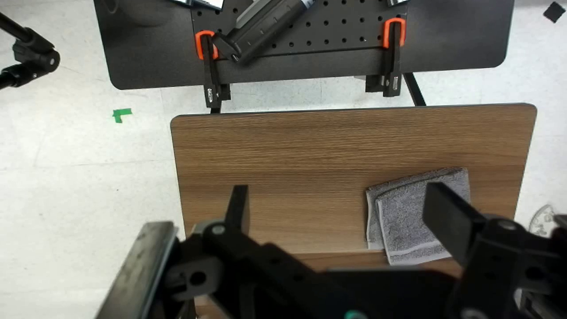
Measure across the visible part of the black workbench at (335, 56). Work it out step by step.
Real size ≈ 58.2 cm
Edges: (105, 56), (505, 56)
Size in the image = 505 - 105 = 400 px
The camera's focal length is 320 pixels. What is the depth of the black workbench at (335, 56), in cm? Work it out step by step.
Depth = focal length * real size / size in the image = 320 * 58.2 / 400 = 46.6 cm
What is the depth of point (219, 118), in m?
0.542
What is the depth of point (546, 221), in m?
1.289
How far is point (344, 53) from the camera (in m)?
0.469
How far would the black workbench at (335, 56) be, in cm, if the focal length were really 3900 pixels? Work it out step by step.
Depth = focal length * real size / size in the image = 3900 * 58.2 / 400 = 567.5 cm
